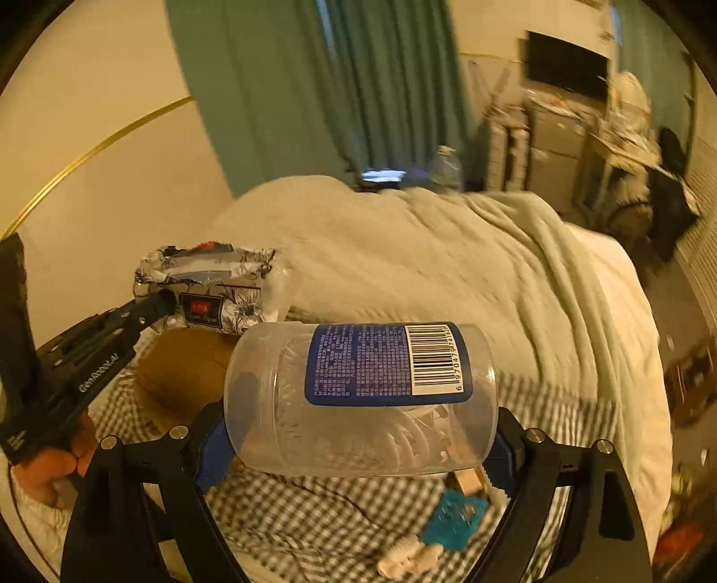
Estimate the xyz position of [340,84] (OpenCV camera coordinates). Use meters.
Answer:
(-0.084, -1.610, 1.605)

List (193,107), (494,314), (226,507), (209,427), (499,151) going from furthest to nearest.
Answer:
1. (499,151)
2. (193,107)
3. (494,314)
4. (226,507)
5. (209,427)

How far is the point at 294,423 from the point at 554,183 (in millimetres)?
2156

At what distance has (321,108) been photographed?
140.4cm

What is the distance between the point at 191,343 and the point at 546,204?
920 mm

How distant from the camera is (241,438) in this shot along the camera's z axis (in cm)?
8.2

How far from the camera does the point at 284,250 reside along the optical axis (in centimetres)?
70.0

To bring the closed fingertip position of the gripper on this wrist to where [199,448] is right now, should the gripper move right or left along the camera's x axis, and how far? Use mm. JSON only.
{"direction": "left", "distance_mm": 50}

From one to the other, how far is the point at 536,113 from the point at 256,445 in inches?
81.58

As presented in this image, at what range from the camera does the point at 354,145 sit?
6.344 feet

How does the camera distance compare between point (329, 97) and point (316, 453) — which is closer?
point (316, 453)

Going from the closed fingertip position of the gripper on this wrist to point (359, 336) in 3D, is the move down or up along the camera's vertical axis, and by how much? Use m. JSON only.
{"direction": "up", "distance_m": 0.023}

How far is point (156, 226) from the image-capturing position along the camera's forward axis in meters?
0.664

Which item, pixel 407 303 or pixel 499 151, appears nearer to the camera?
pixel 407 303

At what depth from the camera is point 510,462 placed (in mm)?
68

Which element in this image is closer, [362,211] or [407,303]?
[407,303]

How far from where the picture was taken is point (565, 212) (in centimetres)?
153.5

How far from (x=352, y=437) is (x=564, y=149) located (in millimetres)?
2126

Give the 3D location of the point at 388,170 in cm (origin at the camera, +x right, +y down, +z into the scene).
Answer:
(31.3, -109.8, 215.3)

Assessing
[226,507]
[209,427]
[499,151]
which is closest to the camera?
[209,427]

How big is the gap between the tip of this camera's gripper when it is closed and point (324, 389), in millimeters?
49

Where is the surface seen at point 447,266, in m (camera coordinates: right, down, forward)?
(0.214, -0.073, 0.585)

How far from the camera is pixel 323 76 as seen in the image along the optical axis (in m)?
1.380

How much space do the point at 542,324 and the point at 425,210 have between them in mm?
440

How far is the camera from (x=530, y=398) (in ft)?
1.203

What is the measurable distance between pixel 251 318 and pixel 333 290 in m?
0.377

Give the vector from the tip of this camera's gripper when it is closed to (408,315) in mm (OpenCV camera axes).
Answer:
(103, -8, 373)
